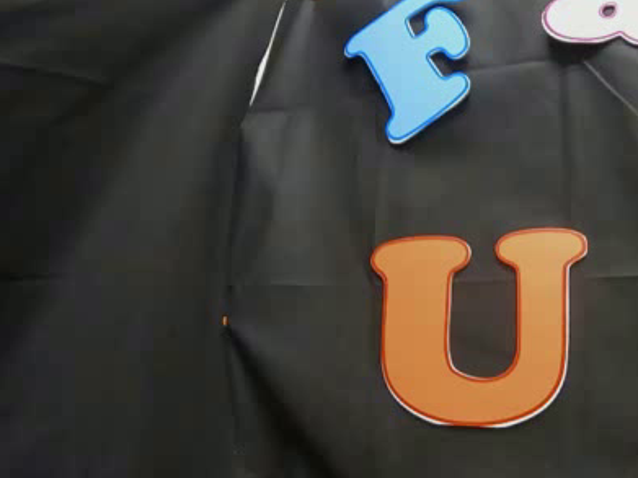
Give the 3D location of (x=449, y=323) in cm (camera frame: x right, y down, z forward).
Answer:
(17.6, 13.1, 68.0)

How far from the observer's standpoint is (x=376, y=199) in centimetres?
82.6

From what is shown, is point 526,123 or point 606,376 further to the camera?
point 526,123

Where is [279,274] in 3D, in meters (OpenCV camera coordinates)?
(-0.064, 0.063, 0.842)

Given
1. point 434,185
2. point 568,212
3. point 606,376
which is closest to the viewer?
point 606,376

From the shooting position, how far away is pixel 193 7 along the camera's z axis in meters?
0.974

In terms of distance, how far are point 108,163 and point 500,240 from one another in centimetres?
64.6

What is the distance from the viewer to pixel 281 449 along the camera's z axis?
787mm

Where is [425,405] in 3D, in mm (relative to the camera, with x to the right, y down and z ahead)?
(137, 257, 663)

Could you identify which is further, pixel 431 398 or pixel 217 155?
pixel 217 155

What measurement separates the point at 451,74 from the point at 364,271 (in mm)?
400

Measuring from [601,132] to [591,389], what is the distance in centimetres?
40.4

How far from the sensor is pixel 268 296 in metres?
0.843

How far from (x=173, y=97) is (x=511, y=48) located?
23.46 inches

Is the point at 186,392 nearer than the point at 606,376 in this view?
No

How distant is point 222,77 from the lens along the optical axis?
3.220 feet

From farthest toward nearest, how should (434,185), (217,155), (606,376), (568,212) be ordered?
(217,155), (434,185), (568,212), (606,376)

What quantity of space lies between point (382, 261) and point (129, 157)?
0.480 metres

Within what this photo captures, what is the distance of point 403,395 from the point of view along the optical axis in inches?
26.98

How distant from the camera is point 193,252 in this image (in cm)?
86.7

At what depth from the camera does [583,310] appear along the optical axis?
57.5 cm

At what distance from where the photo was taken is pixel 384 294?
2.477 ft

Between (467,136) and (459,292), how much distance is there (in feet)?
0.918
